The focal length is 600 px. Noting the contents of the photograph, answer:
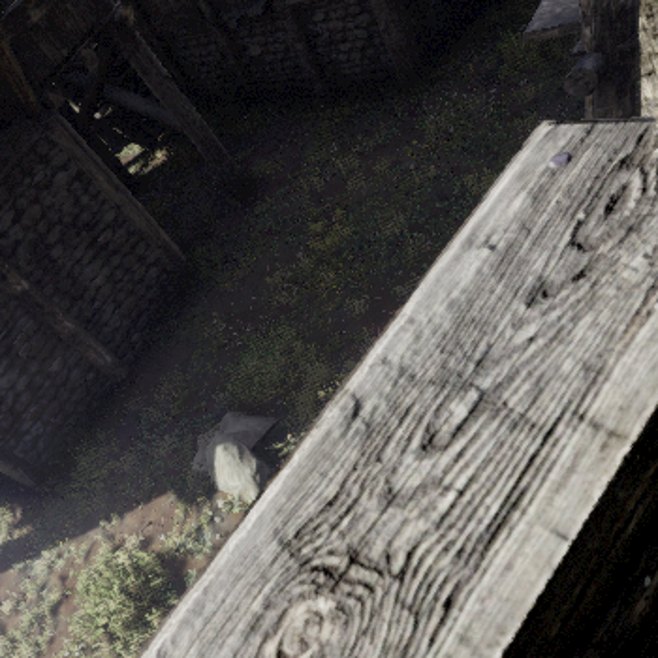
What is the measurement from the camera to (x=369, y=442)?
868 millimetres

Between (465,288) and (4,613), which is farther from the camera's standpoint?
(4,613)

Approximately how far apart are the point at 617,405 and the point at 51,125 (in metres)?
10.6

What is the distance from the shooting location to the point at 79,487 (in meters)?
9.95

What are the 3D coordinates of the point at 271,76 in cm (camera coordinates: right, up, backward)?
(-158, 623, -1578)

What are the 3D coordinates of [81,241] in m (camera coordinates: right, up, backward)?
(-4.43, 1.55, -10.35)

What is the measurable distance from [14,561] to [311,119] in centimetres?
1117

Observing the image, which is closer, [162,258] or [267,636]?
[267,636]

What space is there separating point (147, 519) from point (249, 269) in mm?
5136

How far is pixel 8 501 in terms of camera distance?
10.9 metres

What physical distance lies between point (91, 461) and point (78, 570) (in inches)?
83.1

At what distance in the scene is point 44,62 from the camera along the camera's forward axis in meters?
9.55

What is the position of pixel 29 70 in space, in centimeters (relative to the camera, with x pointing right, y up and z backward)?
(-480, 410, -938)

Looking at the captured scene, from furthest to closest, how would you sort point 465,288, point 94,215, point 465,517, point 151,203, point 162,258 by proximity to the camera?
point 151,203 > point 162,258 > point 94,215 > point 465,288 > point 465,517

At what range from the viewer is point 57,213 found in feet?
32.5

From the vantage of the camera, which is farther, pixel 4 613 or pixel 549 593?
pixel 4 613

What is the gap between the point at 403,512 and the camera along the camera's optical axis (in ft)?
2.55

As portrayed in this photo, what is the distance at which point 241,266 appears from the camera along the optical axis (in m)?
11.8

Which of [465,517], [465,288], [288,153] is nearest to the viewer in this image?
[465,517]

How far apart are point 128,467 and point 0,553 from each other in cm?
330

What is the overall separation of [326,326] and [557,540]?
9.08 m

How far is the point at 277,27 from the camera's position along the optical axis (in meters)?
14.3

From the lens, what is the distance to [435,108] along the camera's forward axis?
493 inches
